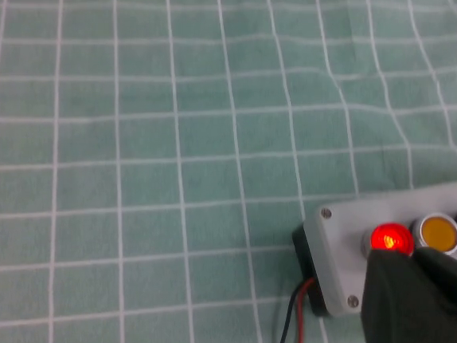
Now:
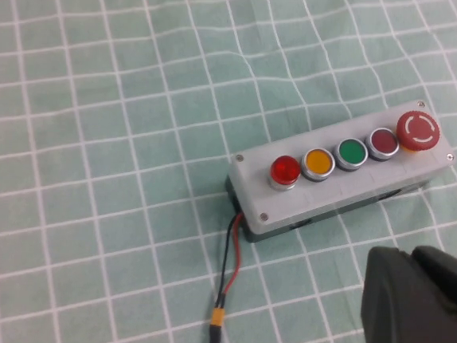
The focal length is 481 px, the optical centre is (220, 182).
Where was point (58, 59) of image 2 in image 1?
[104, 55]
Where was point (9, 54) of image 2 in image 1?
[45, 42]
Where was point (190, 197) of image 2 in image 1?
[246, 247]
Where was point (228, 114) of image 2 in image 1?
[305, 145]
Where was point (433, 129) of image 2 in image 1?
out of view
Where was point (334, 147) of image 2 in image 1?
out of view
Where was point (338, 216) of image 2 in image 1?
hidden
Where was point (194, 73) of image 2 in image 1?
[269, 91]
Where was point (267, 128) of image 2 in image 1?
[354, 169]
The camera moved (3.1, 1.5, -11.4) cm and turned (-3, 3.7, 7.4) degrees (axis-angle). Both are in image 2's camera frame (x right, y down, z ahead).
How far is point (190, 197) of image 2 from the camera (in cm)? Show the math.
Match in image 1: (246, 247)
Lens distortion: small
With the camera's turn undone = (246, 247) rotated by (3, -3.7, -7.4) degrees = (221, 220)
Parallax in x = 221 − 190 = 31 px
Pixels from centre = 221 − 220 = 1 px
Depth = (focal length × move right − pixels from centre × move ahead) / parallax = (481 × 3.1 − 1 × (-11.4)) / 31 = (1491.1 − (-11.4)) / 31 = 1502.5 / 31 = 48.5 cm
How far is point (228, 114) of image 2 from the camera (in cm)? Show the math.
Match in image 1: (305, 145)
Lens distortion: small
With the camera's turn undone = (305, 145) rotated by (3, -3.7, -7.4) degrees = (267, 111)
Parallax in x = 267 − 228 = 39 px
Pixels from centre = 267 − 220 = 47 px
Depth = (focal length × move right − pixels from centre × move ahead) / parallax = (481 × 3.1 − 47 × (-11.4)) / 39 = (1491.1 − (-535.8)) / 39 = 2026.9 / 39 = 52.0 cm
